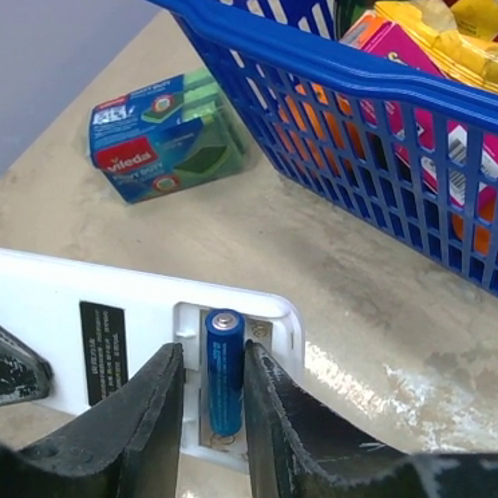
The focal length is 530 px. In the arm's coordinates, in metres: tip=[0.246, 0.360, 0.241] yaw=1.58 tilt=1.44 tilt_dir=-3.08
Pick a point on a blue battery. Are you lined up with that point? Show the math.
Blue battery: pixel (224, 323)
Going straight down, the gripper lands at: (210, 353)
Gap right in the image ~ 0.010 m
Gap up in the image ~ 0.001 m
Image right, in the arm's axes = (cos(yaw), sin(yaw)) = (cos(1.58), sin(1.58)) = (-0.009, 1.000)
Image up, in the arm's axes = (-sin(yaw), cos(yaw)) = (-1.000, -0.009)
Move = gap right * image right + gap up * image up = 0.010 * (-0.009, 1.000) + 0.001 * (-1.000, -0.009) = (-0.001, 0.010) m
Target = tip + move = (0.246, 0.360) + (-0.001, 0.010) = (0.245, 0.370) m
Length of the move = sqrt((-0.001)**2 + 0.010**2) = 0.010 m
Lined up (within 0.02 m)? 0.010 < 0.02, so yes
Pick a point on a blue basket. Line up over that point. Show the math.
Blue basket: pixel (248, 14)
Going straight down, the gripper lands at: (210, 353)
Gap right in the image ~ 0.014 m
Gap up in the image ~ 0.177 m
Image right, in the arm's axes = (cos(yaw), sin(yaw)) = (cos(1.58), sin(1.58)) = (-0.009, 1.000)
Image up, in the arm's axes = (-sin(yaw), cos(yaw)) = (-1.000, -0.009)
Move = gap right * image right + gap up * image up = 0.014 * (-0.009, 1.000) + 0.177 * (-1.000, -0.009) = (-0.177, 0.012) m
Target = tip + move = (0.246, 0.360) + (-0.177, 0.012) = (0.069, 0.372) m
Length of the move = sqrt((-0.177)**2 + 0.012**2) = 0.177 m
Already lined up (within 0.02 m)? 0.177 >= 0.02, so no
